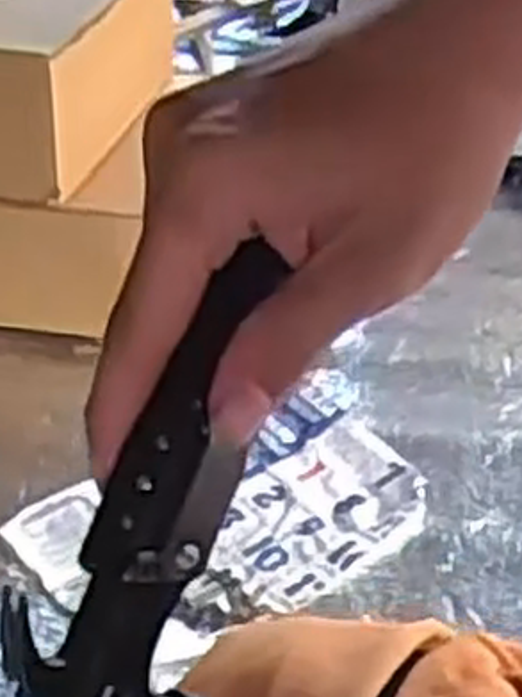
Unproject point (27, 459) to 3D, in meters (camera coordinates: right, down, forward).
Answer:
(-0.151, 0.072, 0.840)

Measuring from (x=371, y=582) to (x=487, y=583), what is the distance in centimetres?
6.9

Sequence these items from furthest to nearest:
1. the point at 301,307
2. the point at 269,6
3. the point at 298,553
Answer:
the point at 269,6
the point at 298,553
the point at 301,307

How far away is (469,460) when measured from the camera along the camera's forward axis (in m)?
0.845

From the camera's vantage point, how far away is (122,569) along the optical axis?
323 mm

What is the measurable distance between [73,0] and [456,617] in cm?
52.4

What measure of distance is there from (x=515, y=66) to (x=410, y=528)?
1.629 feet

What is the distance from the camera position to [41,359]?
0.952 metres

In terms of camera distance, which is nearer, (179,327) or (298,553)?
(179,327)

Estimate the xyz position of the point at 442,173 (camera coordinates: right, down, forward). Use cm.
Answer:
(4.4, -4.2, 32.3)

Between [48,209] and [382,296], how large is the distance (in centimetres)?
58.8

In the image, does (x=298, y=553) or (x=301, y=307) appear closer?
(x=301, y=307)

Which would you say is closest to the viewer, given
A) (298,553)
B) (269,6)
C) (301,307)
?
(301,307)

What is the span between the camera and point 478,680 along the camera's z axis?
0.458 meters

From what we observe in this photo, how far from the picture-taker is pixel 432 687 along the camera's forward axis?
1.479 ft

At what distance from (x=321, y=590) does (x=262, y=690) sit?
297 millimetres

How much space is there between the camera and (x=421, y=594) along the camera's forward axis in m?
0.757

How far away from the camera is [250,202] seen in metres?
0.317

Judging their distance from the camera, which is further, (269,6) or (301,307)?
(269,6)

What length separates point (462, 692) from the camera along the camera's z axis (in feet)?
1.467

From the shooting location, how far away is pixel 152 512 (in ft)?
1.070

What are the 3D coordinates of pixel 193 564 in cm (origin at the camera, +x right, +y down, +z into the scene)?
(-1.8, 5.6, 33.3)

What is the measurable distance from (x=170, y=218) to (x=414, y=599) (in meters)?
0.489
